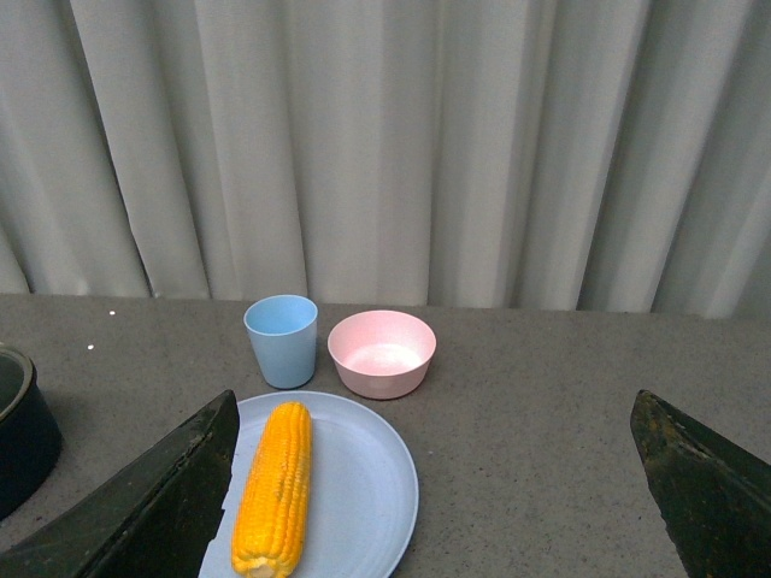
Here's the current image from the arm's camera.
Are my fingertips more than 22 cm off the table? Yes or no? yes
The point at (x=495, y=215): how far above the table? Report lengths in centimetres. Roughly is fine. approx. 13 cm
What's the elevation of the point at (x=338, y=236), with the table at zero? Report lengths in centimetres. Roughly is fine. approx. 10 cm
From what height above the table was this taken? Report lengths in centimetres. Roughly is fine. approx. 36 cm
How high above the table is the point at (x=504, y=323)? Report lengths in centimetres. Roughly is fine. approx. 0 cm
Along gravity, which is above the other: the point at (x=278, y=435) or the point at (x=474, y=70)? the point at (x=474, y=70)
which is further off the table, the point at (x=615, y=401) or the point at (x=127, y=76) the point at (x=127, y=76)
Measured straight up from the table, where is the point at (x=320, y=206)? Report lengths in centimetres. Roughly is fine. approx. 14 cm
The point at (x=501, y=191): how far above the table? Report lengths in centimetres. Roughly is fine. approx. 17 cm
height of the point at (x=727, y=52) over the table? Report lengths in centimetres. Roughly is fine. approx. 32 cm
